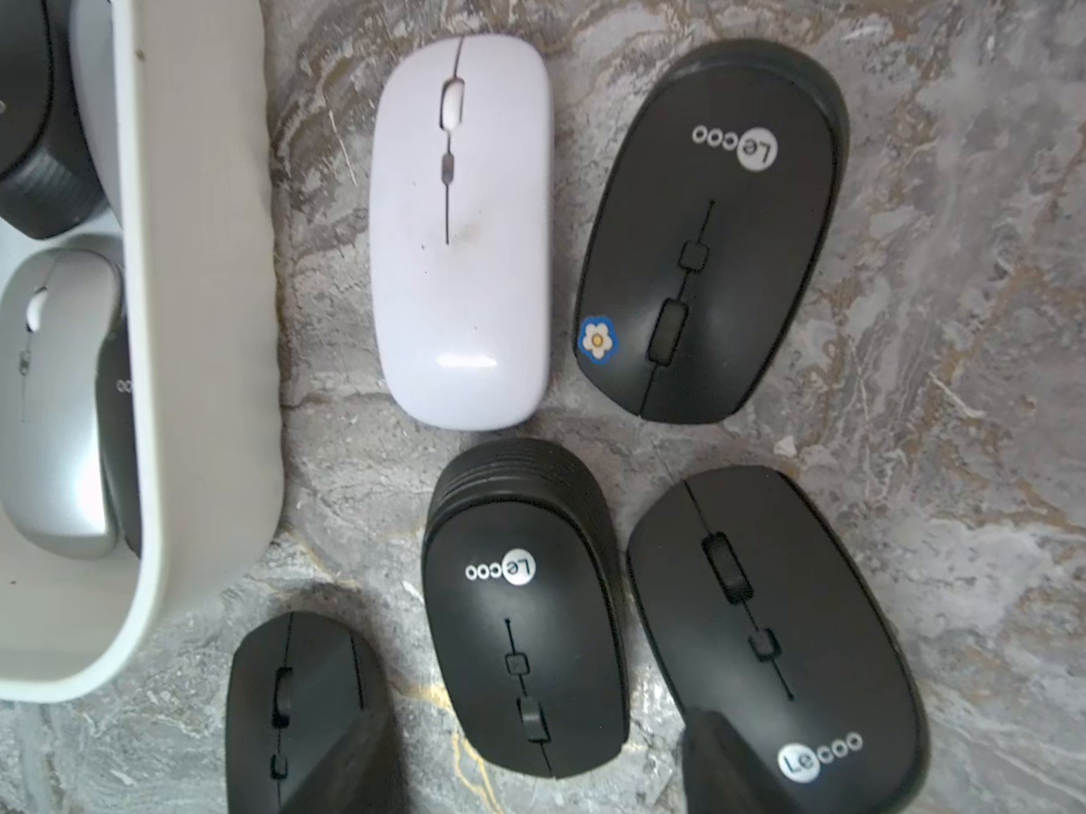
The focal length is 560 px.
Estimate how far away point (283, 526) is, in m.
0.210
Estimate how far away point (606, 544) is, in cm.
16.4
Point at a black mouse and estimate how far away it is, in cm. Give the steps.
Position in the image: (771, 640)
Edge pixels: (679, 706), (874, 600)
Span in the image = sqrt((874 - 679)^2 + (706 - 600)^2) = 222 px
Actual span ≈ 5.7 cm
Depth = focal length * actual span / span in the image = 560 * 5.7 / 222 = 14.4 cm
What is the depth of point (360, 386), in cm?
20.1
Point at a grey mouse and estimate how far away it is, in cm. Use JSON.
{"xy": [61, 436], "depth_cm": 20.3}
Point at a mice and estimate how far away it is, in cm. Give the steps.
Position in the image: (727, 172)
Edge pixels: (603, 194), (813, 266)
Span in the image = sqrt((813 - 603)^2 + (266 - 194)^2) = 222 px
Actual span ≈ 5.7 cm
Depth = focal length * actual span / span in the image = 560 * 5.7 / 222 = 14.4 cm
